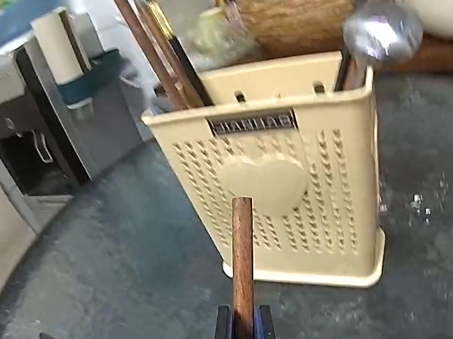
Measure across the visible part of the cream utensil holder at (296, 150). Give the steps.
Physical span ≈ 17.1 cm
Edge pixels: (255, 63), (271, 280)
Span in pixels = √((271 − 255)² + (280 − 63)²) = 218 px
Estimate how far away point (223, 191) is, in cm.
25.3
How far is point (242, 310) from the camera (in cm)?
12.4
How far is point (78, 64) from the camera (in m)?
0.738
